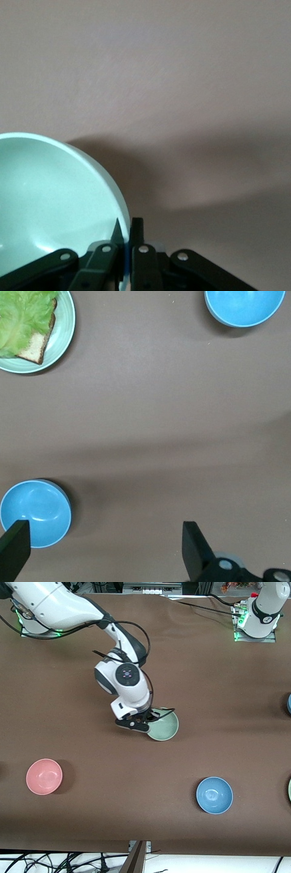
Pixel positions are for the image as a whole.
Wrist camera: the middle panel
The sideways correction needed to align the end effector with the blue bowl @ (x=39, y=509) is 16.5 centimeters left.
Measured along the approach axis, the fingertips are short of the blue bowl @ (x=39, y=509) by 35.3 centimeters.
